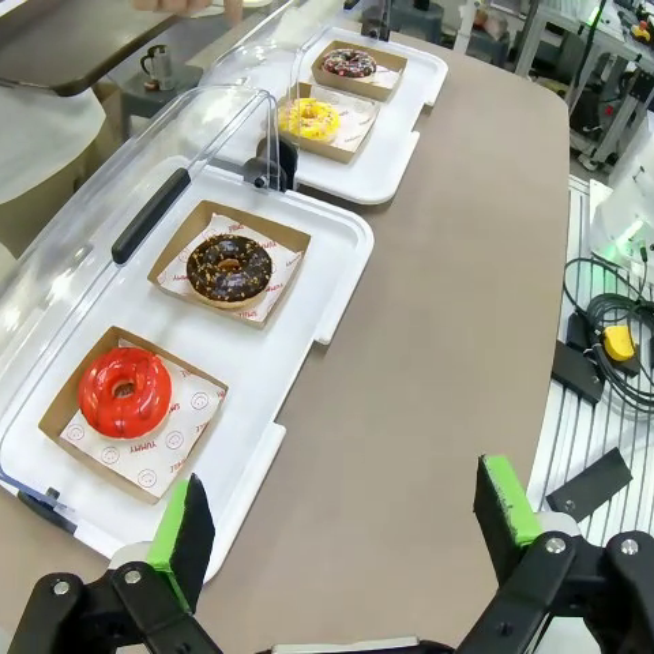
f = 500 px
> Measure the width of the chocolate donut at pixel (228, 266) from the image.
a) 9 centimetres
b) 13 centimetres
a) 9 centimetres
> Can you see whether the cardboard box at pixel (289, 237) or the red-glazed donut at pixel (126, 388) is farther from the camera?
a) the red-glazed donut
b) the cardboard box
b) the cardboard box
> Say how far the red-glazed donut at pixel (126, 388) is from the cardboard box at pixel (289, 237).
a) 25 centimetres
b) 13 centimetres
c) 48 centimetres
a) 25 centimetres
